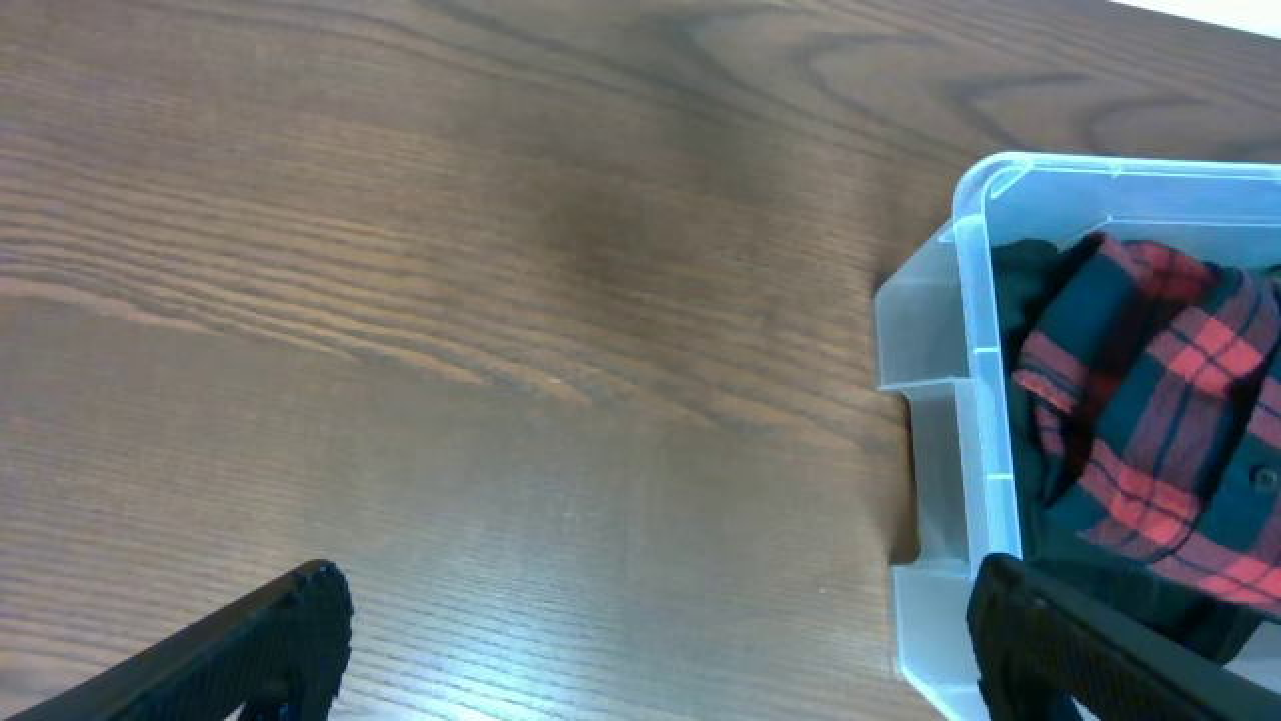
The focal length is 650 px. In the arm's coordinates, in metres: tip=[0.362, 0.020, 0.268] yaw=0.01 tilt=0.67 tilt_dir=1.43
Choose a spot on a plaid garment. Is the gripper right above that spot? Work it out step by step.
Plaid garment: at (1149, 363)
Where the gripper would land: (586, 520)
Gap right in the image: about 0.254 m
Gap up in the image: about 0.074 m
Image right, in the arm's axes = (cos(yaw), sin(yaw)) = (cos(0.01), sin(0.01)) = (1.000, 0.010)
Image up, in the arm's axes = (-sin(yaw), cos(yaw)) = (-0.010, 1.000)
Move = gap right * image right + gap up * image up = 0.254 * (1.000, 0.010) + 0.074 * (-0.010, 1.000) = (0.253, 0.077) m
New position = tip + move = (0.362, 0.020) + (0.253, 0.077) = (0.615, 0.097) m
Distance to move = sqrt(0.253^2 + 0.077^2) = 0.264 m
Lined up (within 0.02 m)? 0.264 >= 0.02, so no
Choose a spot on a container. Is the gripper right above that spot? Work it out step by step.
Container: at (1203, 207)
Where the gripper would land: (586, 520)
Gap right in the image: about 0.281 m
Gap up in the image: about 0.147 m
Image right, in the arm's axes = (cos(yaw), sin(yaw)) = (cos(0.01), sin(0.01)) = (1.000, 0.010)
Image up, in the arm's axes = (-sin(yaw), cos(yaw)) = (-0.010, 1.000)
Move = gap right * image right + gap up * image up = 0.281 * (1.000, 0.010) + 0.147 * (-0.010, 1.000) = (0.280, 0.150) m
New position = tip + move = (0.362, 0.020) + (0.280, 0.150) = (0.642, 0.170) m
Distance to move = sqrt(0.280^2 + 0.150^2) = 0.318 m
Lined up (within 0.02 m)? 0.318 >= 0.02, so no
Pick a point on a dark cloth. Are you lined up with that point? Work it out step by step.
Dark cloth: at (1207, 623)
Where the gripper would land: (586, 520)
Gap right in the image: about 0.319 m
Gap up in the image: about -0.050 m
Image right, in the arm's axes = (cos(yaw), sin(yaw)) = (cos(0.01), sin(0.01)) = (1.000, 0.010)
Image up, in the arm's axes = (-sin(yaw), cos(yaw)) = (-0.010, 1.000)
Move = gap right * image right + gap up * image up = 0.319 * (1.000, 0.010) + (-0.050) * (-0.010, 1.000) = (0.320, -0.047) m
New position = tip + move = (0.362, 0.020) + (0.320, -0.047) = (0.682, -0.027) m
Distance to move = sqrt(0.320^2 + (-0.047)^2) = 0.323 m
Lined up (within 0.02 m)? 0.323 >= 0.02, so no
